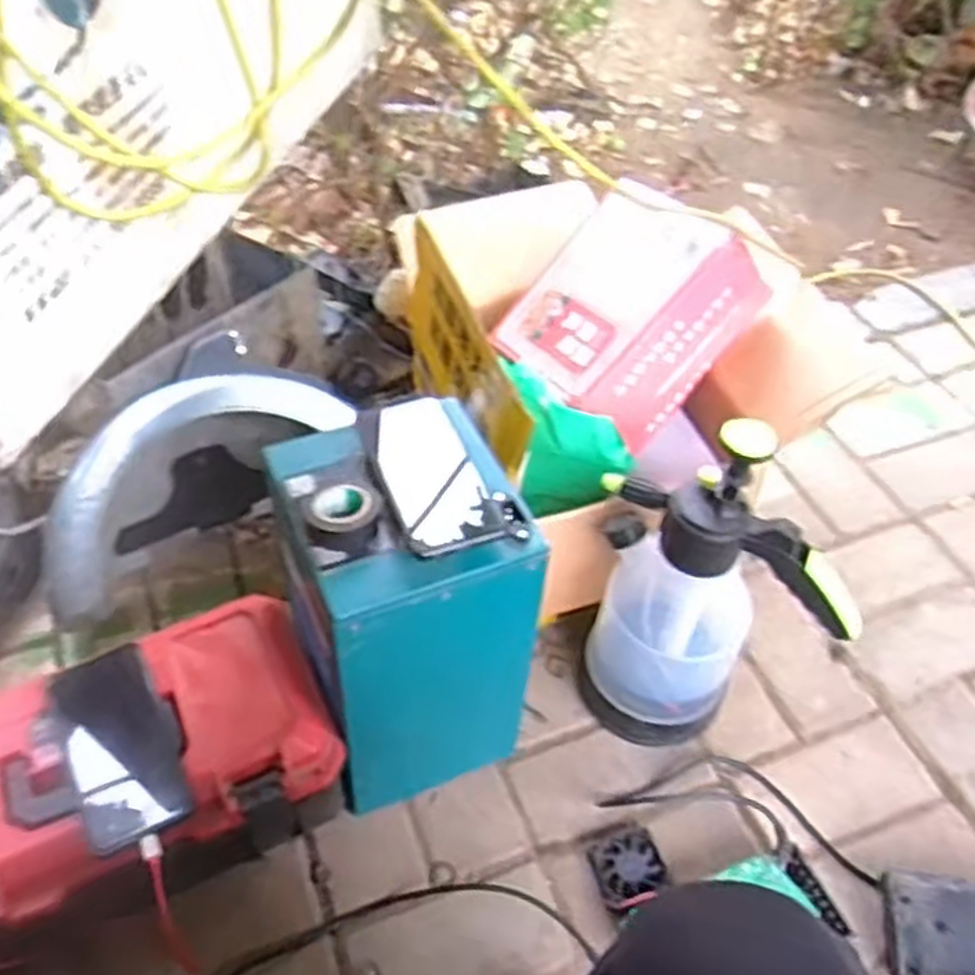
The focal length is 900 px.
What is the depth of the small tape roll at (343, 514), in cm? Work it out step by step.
Endpoints: (306, 515), (379, 515)
True span ≈ 5.3 cm
Apparent span = 379 - 306 = 73 px
Depth = focal length * true span / apparent span = 900 * 5.3 / 73 = 65.3 cm
